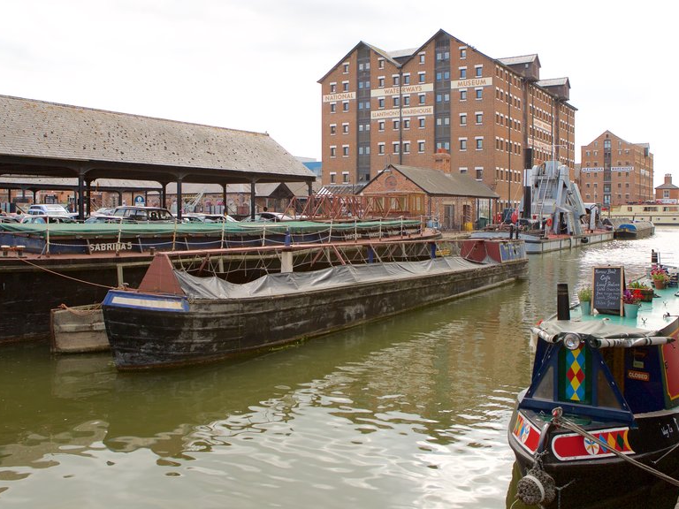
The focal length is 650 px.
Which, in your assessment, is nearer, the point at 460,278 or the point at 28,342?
the point at 28,342

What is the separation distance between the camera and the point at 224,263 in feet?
72.0

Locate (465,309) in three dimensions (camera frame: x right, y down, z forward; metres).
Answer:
(4.89, 2.14, 25.22)

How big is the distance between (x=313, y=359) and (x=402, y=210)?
2473cm

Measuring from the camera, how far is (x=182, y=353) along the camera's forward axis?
15634 millimetres

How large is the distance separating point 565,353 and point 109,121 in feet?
88.1

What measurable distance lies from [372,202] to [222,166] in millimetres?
13738

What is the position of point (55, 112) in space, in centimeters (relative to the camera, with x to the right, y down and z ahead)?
(-1230, -615, 2869)

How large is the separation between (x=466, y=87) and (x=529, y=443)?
70818 millimetres

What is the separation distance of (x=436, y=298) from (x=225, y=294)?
37.9ft

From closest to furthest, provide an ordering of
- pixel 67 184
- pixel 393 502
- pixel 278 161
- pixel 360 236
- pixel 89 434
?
1. pixel 393 502
2. pixel 89 434
3. pixel 360 236
4. pixel 278 161
5. pixel 67 184

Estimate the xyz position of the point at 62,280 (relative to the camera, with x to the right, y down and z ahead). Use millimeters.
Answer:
(-7913, 745, 18918)

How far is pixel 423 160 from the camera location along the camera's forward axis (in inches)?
3056

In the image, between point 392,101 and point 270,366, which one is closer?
point 270,366

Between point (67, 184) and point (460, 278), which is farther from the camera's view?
point (67, 184)

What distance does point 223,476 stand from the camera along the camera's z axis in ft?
32.5

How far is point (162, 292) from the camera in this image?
1577 cm

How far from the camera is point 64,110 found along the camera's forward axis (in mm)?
29378

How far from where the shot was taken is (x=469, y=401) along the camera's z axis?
13379mm

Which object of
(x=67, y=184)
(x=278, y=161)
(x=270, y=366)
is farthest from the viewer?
(x=67, y=184)

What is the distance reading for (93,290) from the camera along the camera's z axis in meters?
19.6

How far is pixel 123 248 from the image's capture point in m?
21.1

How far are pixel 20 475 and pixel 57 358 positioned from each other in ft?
23.6
